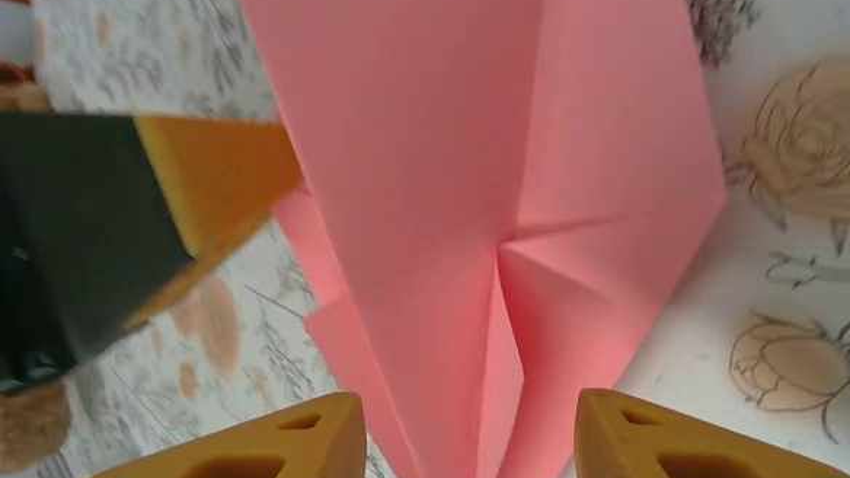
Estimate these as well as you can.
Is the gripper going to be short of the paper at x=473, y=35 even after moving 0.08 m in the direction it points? No
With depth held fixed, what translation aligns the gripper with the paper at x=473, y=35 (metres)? 0.001 m to the right / 0.052 m up
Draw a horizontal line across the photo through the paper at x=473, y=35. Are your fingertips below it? Yes
